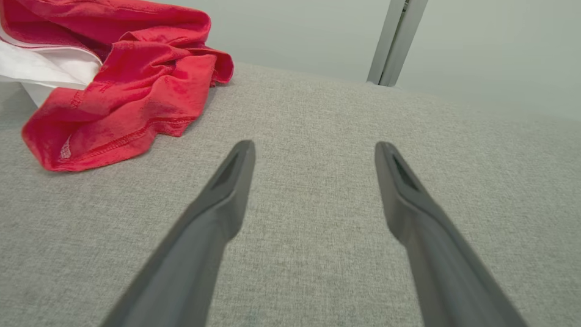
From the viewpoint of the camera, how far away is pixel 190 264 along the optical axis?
68 mm

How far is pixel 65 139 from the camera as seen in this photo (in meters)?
0.224

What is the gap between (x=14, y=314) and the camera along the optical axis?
0.156m

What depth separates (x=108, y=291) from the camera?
168 millimetres

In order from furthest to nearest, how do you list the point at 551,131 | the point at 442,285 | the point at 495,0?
the point at 495,0, the point at 551,131, the point at 442,285

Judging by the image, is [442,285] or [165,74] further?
[165,74]

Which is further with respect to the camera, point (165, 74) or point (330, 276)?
point (165, 74)

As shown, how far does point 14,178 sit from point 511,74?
2.937ft

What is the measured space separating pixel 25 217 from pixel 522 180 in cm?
39.7

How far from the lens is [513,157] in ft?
0.997

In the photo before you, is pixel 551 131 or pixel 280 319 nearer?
pixel 280 319

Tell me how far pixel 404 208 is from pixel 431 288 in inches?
0.81

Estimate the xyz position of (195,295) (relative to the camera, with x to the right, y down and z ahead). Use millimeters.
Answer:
(-20, 28, 67)

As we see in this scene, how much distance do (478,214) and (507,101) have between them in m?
0.665

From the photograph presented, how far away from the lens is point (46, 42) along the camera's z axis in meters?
0.271

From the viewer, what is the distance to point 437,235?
0.070 m

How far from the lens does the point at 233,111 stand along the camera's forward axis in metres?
0.298

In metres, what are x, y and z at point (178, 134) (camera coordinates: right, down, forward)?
(-0.096, -0.025, 0.259)

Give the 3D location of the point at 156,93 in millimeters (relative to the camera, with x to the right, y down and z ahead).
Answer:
(-107, -56, 239)

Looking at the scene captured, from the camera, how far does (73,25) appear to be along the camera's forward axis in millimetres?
276

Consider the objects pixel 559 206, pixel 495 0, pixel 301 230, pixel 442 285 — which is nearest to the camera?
pixel 442 285

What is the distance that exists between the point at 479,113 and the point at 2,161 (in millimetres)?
493
